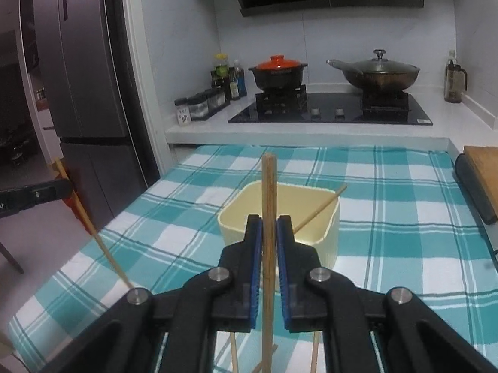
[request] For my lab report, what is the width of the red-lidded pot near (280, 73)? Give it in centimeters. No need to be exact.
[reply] 20 centimeters
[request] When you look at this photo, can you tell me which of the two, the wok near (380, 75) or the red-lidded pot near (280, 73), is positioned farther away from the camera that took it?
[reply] the red-lidded pot
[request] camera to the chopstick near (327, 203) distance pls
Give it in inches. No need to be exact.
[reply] 16 inches
